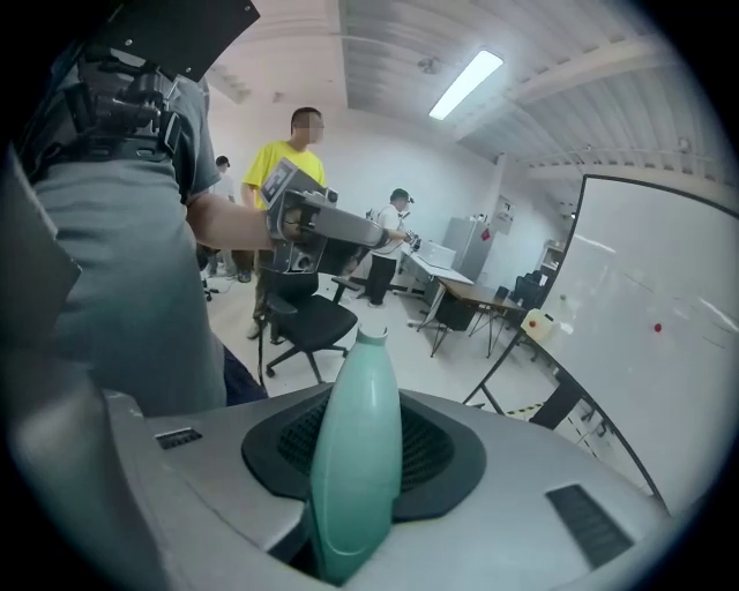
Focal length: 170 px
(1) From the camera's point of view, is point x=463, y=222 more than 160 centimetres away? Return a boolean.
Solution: True
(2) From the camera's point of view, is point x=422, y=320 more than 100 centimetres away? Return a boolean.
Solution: True
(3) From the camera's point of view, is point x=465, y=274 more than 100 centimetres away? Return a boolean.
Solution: True
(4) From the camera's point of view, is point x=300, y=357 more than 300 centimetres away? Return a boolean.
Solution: False
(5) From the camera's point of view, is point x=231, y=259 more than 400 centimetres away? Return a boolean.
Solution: False
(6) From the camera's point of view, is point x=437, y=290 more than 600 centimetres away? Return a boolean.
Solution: False
